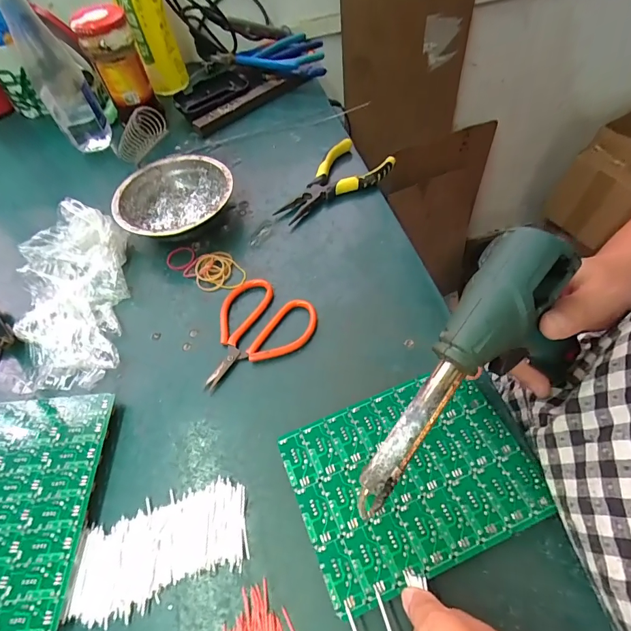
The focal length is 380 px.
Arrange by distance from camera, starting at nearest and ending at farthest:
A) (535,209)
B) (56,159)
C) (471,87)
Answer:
(56,159) → (471,87) → (535,209)

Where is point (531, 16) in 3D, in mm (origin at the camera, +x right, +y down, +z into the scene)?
(319, -440, 559)

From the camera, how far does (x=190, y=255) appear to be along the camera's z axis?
0.403 metres

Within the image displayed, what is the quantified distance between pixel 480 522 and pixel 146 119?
44.8 centimetres

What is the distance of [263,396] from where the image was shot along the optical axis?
30.9 cm

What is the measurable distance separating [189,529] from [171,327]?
0.577ft

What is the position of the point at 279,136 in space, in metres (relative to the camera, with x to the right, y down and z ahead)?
(-0.048, -0.235, 0.499)

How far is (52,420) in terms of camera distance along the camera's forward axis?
29.9cm

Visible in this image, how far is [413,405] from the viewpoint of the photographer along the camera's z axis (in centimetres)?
21.4

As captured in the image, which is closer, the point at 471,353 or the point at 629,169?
the point at 471,353

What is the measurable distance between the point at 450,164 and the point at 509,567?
0.788 m

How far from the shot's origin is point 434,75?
0.642 metres

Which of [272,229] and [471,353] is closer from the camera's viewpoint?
[471,353]

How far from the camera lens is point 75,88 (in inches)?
19.18

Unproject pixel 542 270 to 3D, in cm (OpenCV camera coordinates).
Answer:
(12.0, -2.4, 20.0)

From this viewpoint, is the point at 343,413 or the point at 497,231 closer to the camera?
the point at 343,413

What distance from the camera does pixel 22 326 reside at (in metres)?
0.354

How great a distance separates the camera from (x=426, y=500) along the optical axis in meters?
0.249

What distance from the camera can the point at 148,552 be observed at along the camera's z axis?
25.1cm

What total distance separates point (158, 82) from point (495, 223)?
2.952 ft

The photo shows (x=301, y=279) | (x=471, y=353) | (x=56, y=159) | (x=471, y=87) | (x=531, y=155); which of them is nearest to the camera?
(x=471, y=353)

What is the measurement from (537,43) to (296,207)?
0.533 m

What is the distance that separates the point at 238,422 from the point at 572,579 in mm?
238
